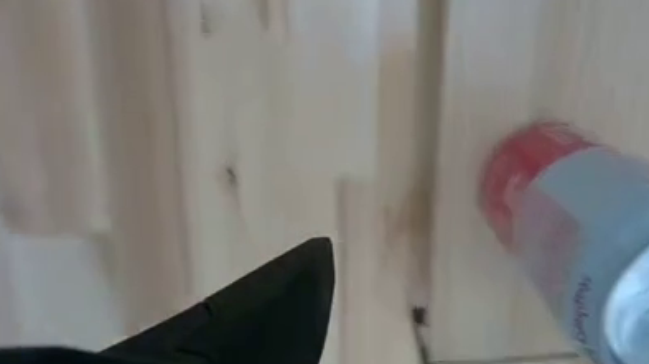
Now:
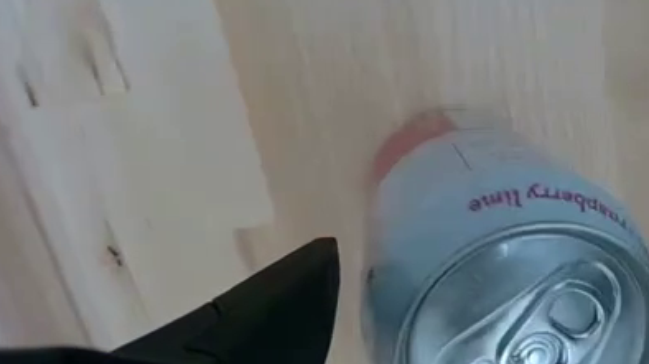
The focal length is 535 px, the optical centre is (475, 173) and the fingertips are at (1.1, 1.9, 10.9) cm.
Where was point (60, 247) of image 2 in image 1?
[186, 157]
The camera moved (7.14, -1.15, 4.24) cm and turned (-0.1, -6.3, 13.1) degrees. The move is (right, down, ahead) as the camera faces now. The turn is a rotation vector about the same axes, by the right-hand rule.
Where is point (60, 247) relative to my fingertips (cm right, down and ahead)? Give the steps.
Same point in image 1: (186, 157)
Lens distortion: small
Corrected for the turn = (186, 157) rotated by (0.1, 6.3, -13.1) degrees = (261, 213)
Parallax in x = 261 − 60 = 201 px
Pixels from centre = 261 − 475 = -214 px
Depth = (focal length × move right − pixels from centre × move ahead) ÷ parallax = (535 × 7.14 − (-214) × 4.24) ÷ 201 = (3819.9 − (-907.36)) ÷ 201 = 4727.26 ÷ 201 = 23.5 cm
Right of the camera ≈ -18.5 cm
Down from the camera ≈ 3.3 cm
From the fingertips = (right, down, depth) − fingertips = (-18.5, 3.3, 23.5) − (1.1, 1.9, 10.9) = (-19.6, 1.4, 12.6) cm
Between the fingers? no
